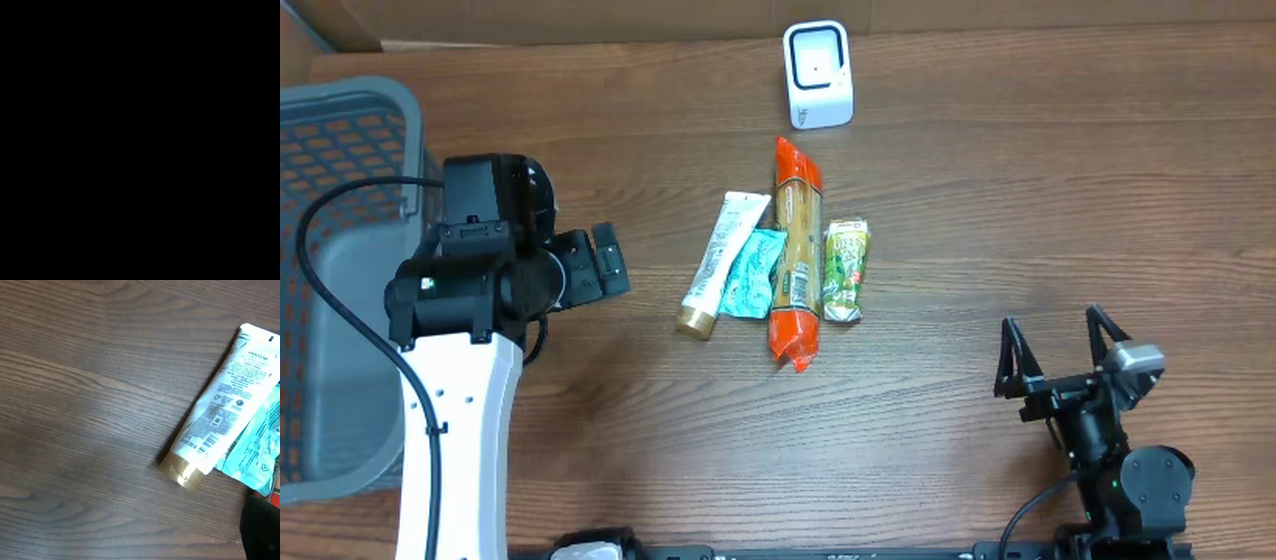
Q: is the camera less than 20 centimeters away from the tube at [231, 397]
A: no
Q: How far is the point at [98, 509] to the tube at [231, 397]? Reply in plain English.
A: The real-world distance between the point at [98, 509] and the tube at [231, 397] is approximately 20.5 centimeters.
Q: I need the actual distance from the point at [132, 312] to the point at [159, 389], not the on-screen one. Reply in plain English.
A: Going straight from the point at [132, 312] to the point at [159, 389] covers 10.2 centimeters.
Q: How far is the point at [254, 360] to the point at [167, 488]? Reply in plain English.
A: Going straight from the point at [254, 360] to the point at [167, 488] covers 18.2 centimeters.
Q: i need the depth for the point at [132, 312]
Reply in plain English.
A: In camera coordinates, the point at [132, 312] has a depth of 31.8 centimeters.
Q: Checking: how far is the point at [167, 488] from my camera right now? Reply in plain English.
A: From where the picture was taken, the point at [167, 488] is about 32.4 centimeters away.
